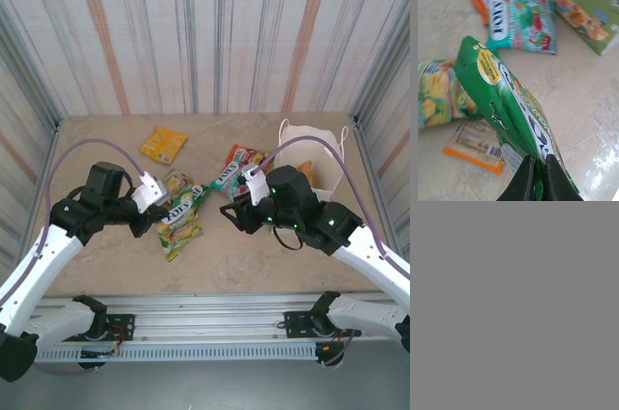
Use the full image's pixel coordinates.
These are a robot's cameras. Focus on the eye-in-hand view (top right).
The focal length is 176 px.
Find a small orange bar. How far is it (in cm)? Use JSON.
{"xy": [474, 144], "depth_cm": 28.4}
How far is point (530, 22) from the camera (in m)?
0.362
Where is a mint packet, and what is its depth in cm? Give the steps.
Position in the image: (521, 22)
Edges: (488, 25), (554, 25)
Size in pixels = 554 - 488 = 66 px
Physical size ≈ 14.0 cm
Depth = focal length × physical size / size in pixels = 176 × 14.0 / 66 = 37.3 cm
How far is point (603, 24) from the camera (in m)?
0.349
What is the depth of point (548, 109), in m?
0.342
